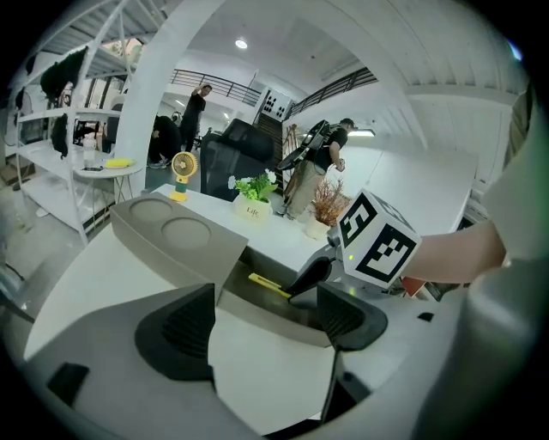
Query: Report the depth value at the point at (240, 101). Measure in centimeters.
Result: From the lens, the point at (240, 101) is about 441.8 centimeters away.
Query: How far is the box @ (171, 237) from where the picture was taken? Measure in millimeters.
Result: The distance from the camera to the box @ (171, 237) is 165 millimeters.
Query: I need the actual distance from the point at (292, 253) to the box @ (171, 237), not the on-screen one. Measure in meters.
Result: The vector from the point at (292, 253) to the box @ (171, 237) has a length of 0.322 meters.
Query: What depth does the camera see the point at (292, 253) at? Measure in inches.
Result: From where the picture was taken, the point at (292, 253) is about 15.5 inches away.
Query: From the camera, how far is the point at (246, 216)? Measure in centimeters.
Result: The estimated depth of the point at (246, 216) from the camera is 44.6 centimeters.
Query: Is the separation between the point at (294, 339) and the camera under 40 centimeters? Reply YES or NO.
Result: YES
